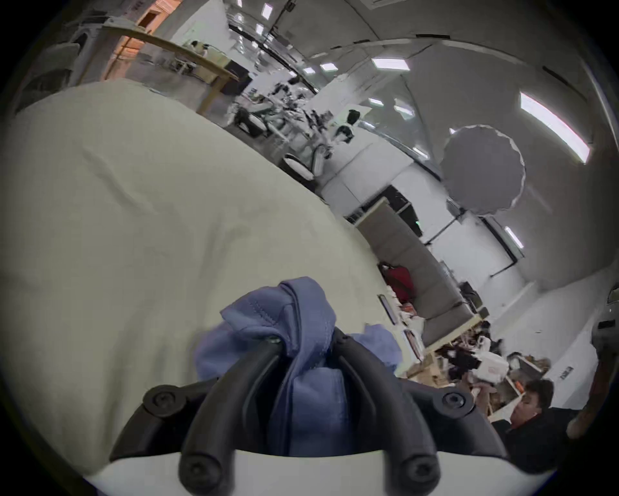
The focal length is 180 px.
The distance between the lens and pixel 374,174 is 294.7 centimeters.
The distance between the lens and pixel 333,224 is 103.0 centimeters.
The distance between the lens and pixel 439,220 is 578.4 centimeters.
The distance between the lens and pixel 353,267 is 79.3 centimeters.
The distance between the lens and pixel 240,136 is 263.8 centimeters.
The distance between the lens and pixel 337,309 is 46.3 centimeters.
